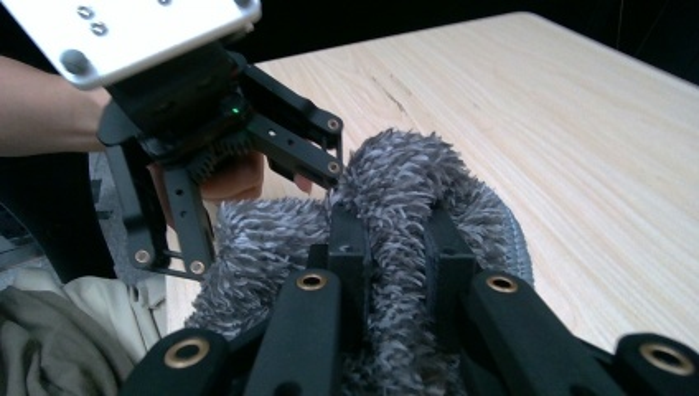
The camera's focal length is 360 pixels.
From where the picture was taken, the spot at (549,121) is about 38.8 centimetres away.
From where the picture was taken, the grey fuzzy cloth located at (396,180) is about 8.8 centimetres away.
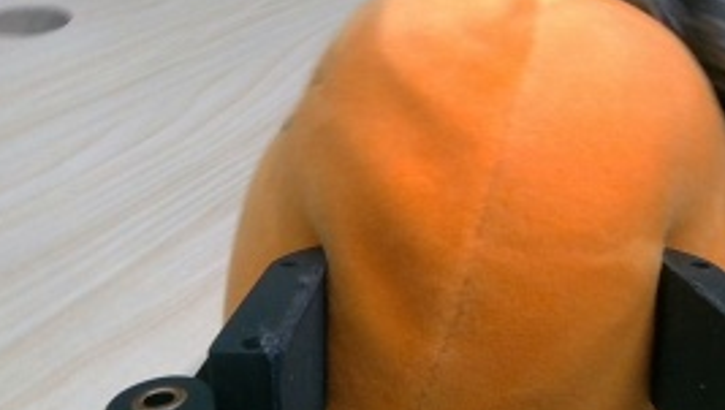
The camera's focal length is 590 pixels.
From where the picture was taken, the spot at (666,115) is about 8.5 centimetres away.
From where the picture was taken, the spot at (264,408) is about 6.8 centimetres away.
